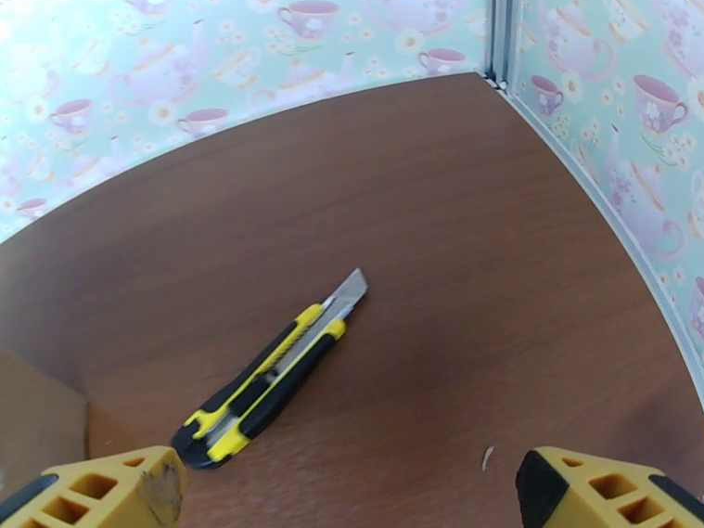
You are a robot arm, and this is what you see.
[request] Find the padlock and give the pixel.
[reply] Not in the image
[request] What is the Euclidean distance from the gripper fingertips to the yellow-and-black utility knife (inches)? A rough figure will do.
[reply] ~6 inches
